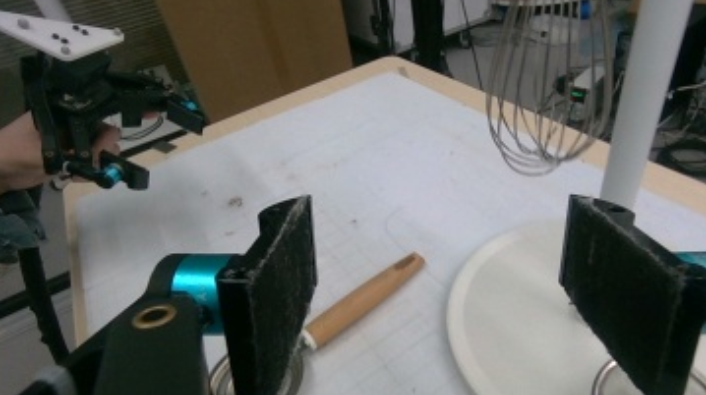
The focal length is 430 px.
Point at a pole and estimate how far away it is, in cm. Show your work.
Pixel: (647, 83)
Edge pixels: (625, 80), (666, 92)
Size in pixels = √((666 − 625)² + (92 − 80)²) = 43 px
True size ≈ 1.8 cm
Depth = focal length × true size ÷ size in pixels = 430 × 1.8 ÷ 43 = 18.0 cm
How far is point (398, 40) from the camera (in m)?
2.145
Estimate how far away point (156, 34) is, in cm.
227.7
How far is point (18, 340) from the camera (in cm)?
125.2
